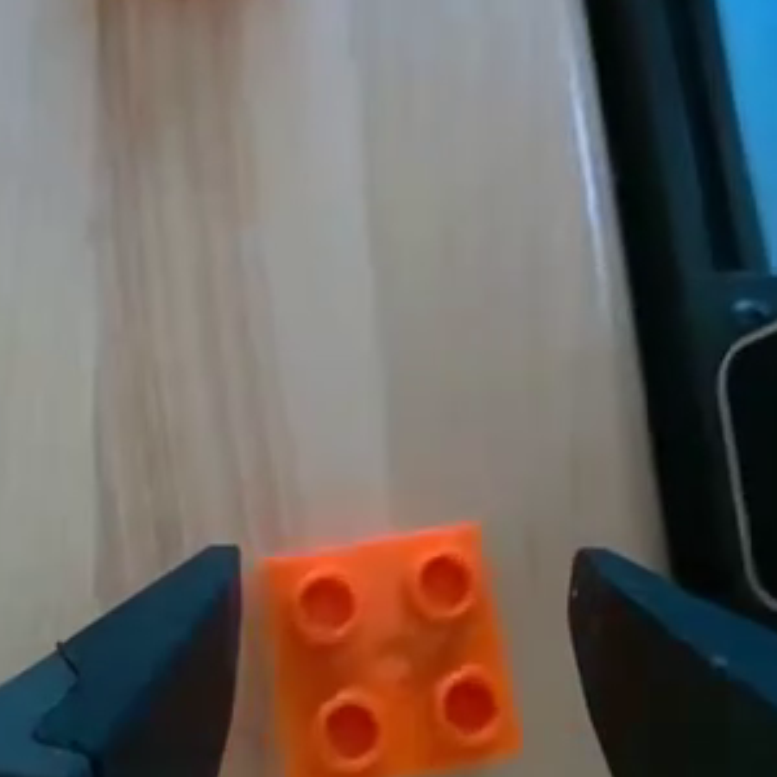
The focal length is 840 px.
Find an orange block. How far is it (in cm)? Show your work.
Position in the image: (394, 656)
Edge pixels: (275, 682), (501, 639)
Apparent span = sqrt((501 - 275)**2 + (682 - 639)**2) = 230 px
Real span ~ 3.6 cm
Depth = focal length * real span / apparent span = 840 * 3.6 / 230 = 13.1 cm
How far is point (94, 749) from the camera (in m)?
0.064
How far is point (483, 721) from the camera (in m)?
0.125
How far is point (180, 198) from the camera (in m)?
0.156
